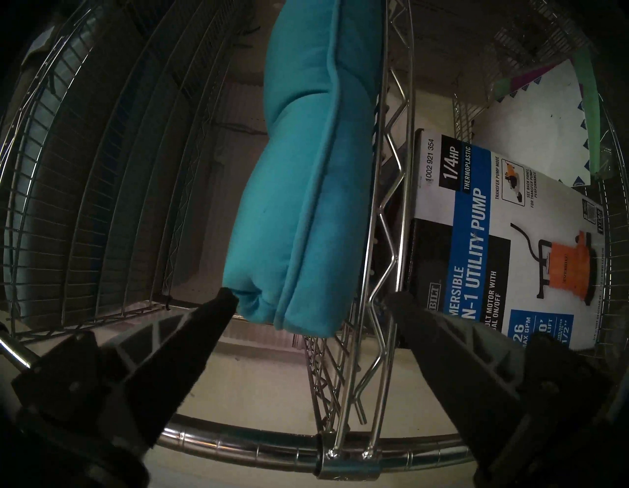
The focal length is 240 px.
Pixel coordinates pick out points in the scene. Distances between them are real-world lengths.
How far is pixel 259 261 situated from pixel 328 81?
113 millimetres

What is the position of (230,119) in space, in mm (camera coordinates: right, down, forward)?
(-274, -405, 759)

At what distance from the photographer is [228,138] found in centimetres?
75.2

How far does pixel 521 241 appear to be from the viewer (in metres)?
0.21

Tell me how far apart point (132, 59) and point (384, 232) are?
0.47 metres

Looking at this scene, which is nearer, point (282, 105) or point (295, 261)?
point (295, 261)

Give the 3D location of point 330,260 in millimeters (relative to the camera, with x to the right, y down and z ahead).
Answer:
(9, 9, 123)

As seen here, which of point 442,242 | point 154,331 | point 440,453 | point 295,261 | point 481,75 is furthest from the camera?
point 481,75

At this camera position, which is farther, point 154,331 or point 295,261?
point 295,261

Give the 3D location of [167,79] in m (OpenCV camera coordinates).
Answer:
(-0.292, -0.325, 0.417)

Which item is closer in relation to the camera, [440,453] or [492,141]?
[440,453]

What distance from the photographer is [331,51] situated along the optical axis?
138mm

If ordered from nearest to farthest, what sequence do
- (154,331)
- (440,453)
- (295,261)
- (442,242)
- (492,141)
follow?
1. (154,331)
2. (295,261)
3. (440,453)
4. (442,242)
5. (492,141)

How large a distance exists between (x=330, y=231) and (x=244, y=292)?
2.37 inches

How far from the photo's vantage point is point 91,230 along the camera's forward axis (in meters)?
0.31

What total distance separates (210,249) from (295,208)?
0.66 meters

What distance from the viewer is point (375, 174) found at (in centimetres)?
15.8

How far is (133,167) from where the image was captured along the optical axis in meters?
0.38

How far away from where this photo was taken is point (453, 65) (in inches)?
25.78

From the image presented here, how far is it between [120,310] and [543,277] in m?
0.64

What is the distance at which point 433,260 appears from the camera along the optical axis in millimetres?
200

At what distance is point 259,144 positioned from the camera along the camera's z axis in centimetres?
75.9

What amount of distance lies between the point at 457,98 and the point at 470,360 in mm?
917
